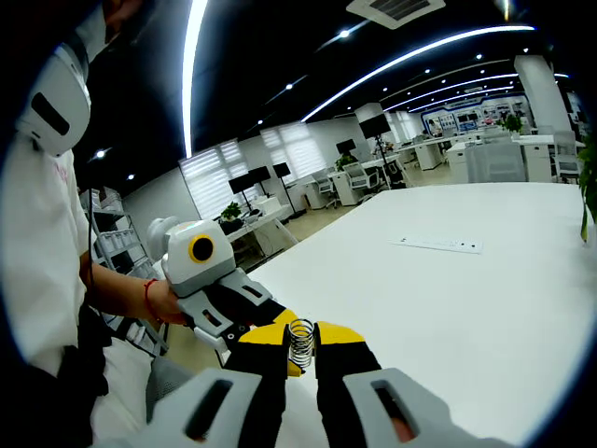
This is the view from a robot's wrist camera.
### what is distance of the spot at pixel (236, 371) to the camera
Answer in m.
0.055 meters

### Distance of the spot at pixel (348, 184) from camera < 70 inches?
No

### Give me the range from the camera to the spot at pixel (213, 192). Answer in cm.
429.8 centimeters

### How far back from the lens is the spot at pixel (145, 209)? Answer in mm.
3519 millimeters

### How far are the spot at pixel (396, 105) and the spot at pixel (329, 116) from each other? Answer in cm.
256.9 centimeters

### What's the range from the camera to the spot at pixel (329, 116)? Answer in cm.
557.2 centimeters

